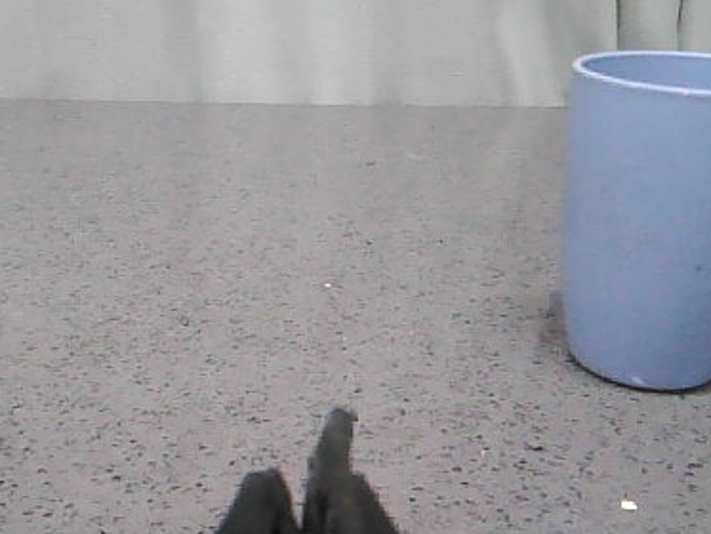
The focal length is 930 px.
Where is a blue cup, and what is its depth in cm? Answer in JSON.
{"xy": [689, 214], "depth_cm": 29.1}
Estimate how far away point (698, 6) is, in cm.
76.2
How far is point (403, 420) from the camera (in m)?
0.308
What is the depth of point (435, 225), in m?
0.493
